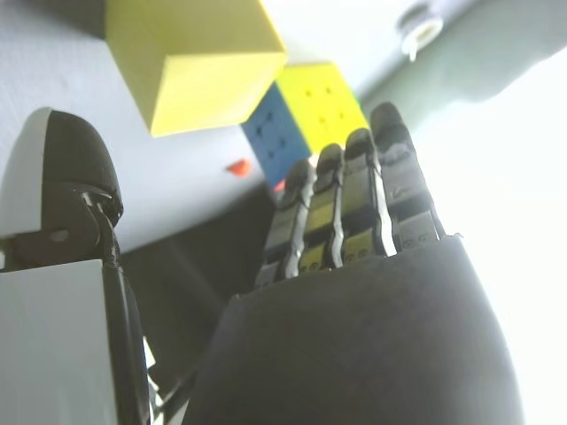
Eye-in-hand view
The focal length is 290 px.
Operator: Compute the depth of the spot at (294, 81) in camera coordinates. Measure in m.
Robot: 0.286 meters.
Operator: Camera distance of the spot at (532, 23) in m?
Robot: 0.331 meters.
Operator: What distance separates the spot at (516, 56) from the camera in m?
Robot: 0.352 meters.
